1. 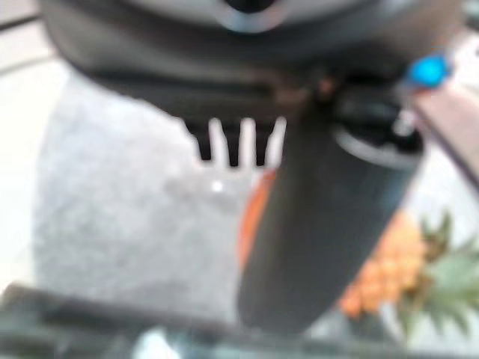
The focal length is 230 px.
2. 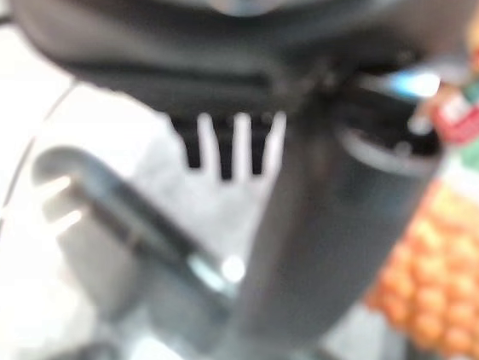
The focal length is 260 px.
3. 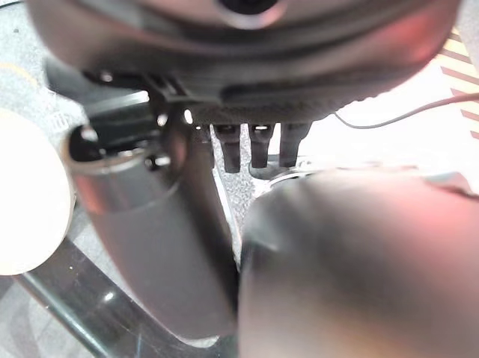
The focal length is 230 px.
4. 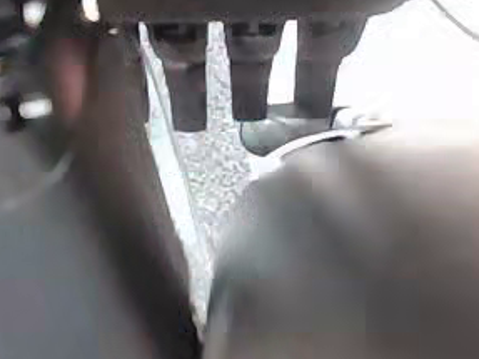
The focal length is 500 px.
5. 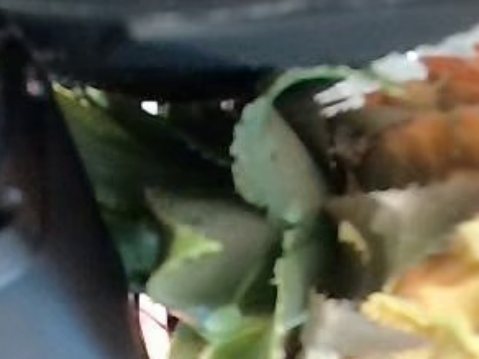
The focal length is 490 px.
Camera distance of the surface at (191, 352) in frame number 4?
roughly 3.6 inches

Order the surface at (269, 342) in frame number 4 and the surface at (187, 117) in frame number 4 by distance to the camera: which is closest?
the surface at (269, 342) in frame number 4

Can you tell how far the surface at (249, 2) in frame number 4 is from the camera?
roughly 2.8 inches

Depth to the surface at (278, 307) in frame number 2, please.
roughly 2.8 inches

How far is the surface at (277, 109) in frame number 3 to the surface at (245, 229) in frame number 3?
roughly 2.4 inches

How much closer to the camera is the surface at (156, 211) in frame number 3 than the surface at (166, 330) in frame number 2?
3.6 inches

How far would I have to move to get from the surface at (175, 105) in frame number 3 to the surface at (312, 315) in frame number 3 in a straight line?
roughly 2.7 inches

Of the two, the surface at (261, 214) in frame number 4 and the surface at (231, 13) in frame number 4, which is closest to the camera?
the surface at (231, 13) in frame number 4

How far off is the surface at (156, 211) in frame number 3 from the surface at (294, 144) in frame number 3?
roughly 3.7 inches

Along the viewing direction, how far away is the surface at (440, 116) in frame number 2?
roughly 12.0 inches

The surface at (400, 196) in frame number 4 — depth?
roughly 3.6 inches

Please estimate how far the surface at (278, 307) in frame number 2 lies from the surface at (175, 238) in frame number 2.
roughly 3.4 inches

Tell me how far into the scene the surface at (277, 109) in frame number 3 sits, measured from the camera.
roughly 2.6 inches

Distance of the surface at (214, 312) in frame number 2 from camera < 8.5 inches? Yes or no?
yes

